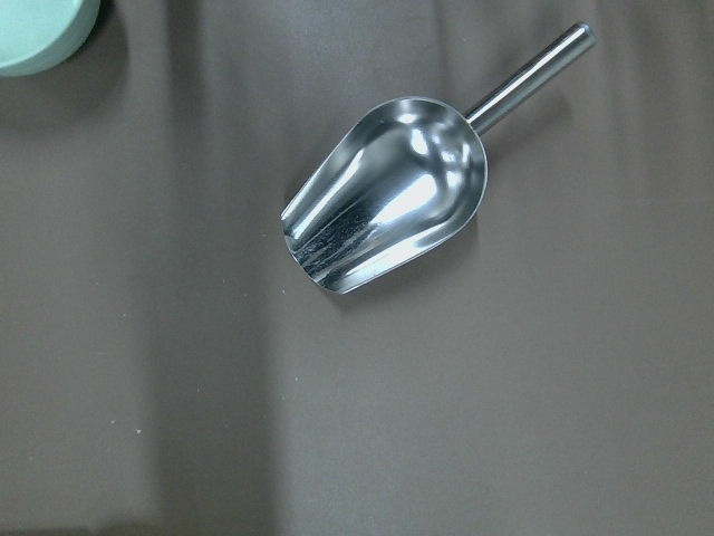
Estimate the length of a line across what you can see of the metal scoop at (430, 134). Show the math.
Actual size ~ 8.1 cm
Endpoints: (392, 99), (485, 186)
Size in the image = sqrt((485 - 392)**2 + (186 - 99)**2) = 127 px
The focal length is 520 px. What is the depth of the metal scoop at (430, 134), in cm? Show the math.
Distance from the camera = focal length * actual size / size in the image = 520 * 8.1 / 127 = 33.2 cm
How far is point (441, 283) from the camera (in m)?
0.37
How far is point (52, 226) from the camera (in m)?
0.37
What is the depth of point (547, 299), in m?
0.37
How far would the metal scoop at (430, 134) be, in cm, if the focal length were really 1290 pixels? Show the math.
Distance from the camera = focal length * actual size / size in the image = 1290 * 8.1 / 127 = 82.3 cm
